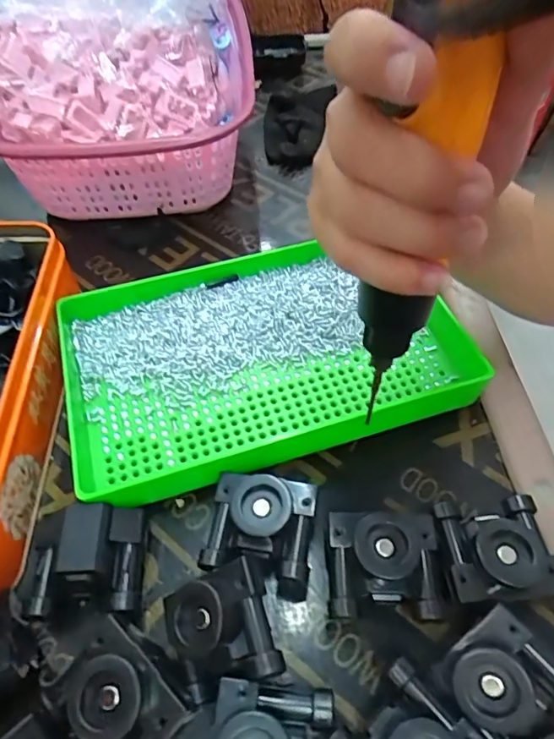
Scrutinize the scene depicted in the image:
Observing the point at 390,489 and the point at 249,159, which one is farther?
the point at 249,159

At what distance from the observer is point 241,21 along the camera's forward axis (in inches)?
18.53

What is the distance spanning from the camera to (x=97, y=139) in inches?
15.10

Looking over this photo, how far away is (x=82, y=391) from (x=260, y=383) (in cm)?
11.4

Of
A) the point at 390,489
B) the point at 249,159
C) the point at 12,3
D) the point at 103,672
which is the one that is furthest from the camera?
the point at 249,159

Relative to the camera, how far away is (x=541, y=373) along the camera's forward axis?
1.898ft

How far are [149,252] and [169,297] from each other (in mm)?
89

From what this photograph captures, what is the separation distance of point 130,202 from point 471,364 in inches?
11.64

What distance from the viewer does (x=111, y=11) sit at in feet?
1.22

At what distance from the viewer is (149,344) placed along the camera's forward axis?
0.34 meters

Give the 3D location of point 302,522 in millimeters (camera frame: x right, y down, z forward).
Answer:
(13, 79, 261)

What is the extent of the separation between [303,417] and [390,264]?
0.16m

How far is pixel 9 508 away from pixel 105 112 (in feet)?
0.95

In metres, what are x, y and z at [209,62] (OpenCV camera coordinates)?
(-0.055, -0.248, 0.409)

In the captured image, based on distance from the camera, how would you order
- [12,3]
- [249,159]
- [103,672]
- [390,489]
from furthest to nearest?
[249,159] > [12,3] > [390,489] > [103,672]

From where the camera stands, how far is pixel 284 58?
583 mm

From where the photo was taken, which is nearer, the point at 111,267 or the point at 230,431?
the point at 230,431

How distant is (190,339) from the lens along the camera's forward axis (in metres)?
0.34

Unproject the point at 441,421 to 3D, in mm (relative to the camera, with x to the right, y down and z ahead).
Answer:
(105, 33, 323)

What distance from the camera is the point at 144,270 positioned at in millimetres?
415

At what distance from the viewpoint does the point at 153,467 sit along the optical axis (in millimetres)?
296

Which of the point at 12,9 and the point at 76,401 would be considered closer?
the point at 76,401

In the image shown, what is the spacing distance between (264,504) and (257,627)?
5.8cm
